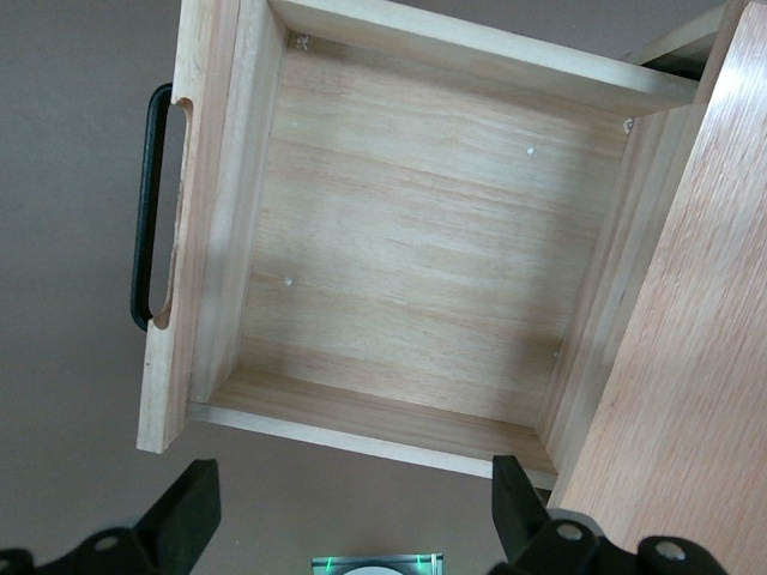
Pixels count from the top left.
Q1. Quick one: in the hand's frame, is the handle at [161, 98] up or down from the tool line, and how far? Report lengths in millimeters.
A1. Up 151 mm

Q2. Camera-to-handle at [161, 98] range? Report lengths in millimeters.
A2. 287 mm

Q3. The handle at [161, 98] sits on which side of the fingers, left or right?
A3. Left

